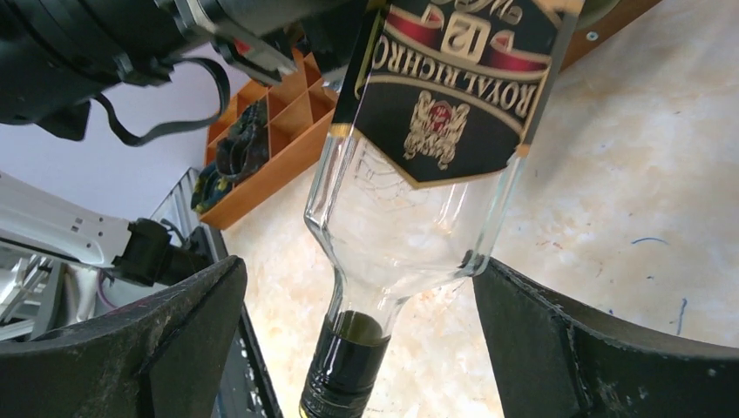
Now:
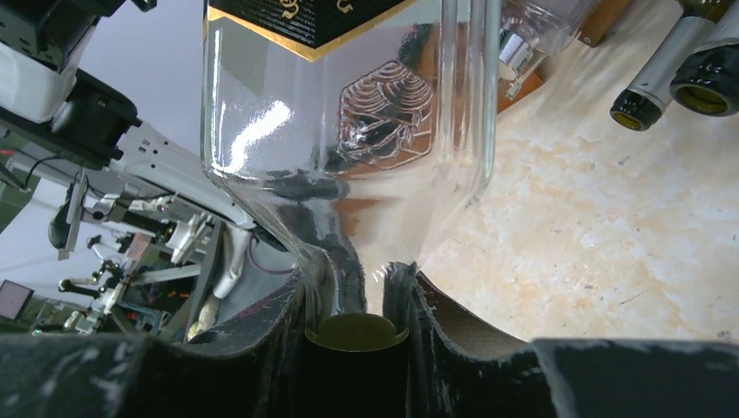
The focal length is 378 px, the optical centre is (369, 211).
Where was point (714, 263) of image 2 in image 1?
[509, 249]
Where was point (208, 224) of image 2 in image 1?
[42, 268]
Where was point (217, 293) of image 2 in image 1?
hidden
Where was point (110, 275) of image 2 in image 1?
out of view
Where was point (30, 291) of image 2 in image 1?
out of view
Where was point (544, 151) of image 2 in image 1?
hidden
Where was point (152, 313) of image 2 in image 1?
out of view
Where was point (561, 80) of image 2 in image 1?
hidden
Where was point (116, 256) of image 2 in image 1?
out of view
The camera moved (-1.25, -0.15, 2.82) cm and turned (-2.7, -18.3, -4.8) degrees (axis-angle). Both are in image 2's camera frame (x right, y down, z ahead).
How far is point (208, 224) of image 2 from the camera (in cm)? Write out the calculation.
In image 1: (42, 268)
Lens distortion: small
Without the rotation = (42, 268) rotated by (2.7, 18.3, 4.8) degrees = (211, 223)
Shift in x = 211 - 208 = 3 px, too small to triangulate
Depth ≈ 141.9 cm
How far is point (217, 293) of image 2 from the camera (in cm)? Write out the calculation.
In image 1: hidden, so can't triangulate
Depth ≈ 93.1 cm
